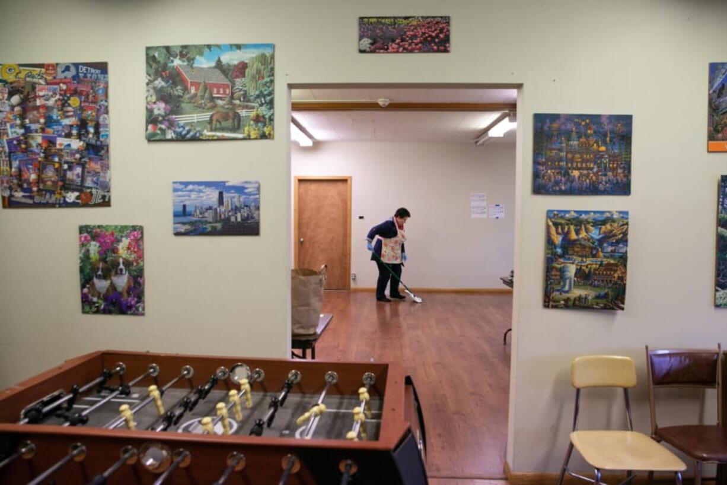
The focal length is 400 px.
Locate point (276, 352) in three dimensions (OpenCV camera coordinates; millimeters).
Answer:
(-483, 606, 2207)

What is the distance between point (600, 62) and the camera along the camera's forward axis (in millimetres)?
2113

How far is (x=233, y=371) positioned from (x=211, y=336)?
2.75 feet

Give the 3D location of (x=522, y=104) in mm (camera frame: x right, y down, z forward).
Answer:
(850, -738, 2133)

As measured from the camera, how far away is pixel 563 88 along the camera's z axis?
2121mm

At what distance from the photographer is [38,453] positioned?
103cm

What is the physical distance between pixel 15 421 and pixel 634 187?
278 cm

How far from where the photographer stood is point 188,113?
2170 millimetres

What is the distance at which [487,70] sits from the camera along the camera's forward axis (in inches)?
83.6

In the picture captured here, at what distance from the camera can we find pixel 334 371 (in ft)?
4.79

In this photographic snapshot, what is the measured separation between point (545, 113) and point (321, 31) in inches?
50.0

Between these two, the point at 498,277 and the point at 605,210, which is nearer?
the point at 605,210

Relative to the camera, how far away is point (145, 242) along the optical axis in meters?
2.24

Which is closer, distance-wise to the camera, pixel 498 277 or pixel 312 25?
pixel 312 25

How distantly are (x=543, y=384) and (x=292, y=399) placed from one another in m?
1.47

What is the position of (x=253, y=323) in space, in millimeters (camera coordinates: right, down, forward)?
(-611, 448, 2219)

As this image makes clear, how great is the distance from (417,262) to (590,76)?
534 centimetres

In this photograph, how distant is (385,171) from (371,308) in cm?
257

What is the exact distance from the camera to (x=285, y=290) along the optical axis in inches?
87.0

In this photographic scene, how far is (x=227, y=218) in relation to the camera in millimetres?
2193

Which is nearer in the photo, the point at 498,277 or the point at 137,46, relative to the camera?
the point at 137,46
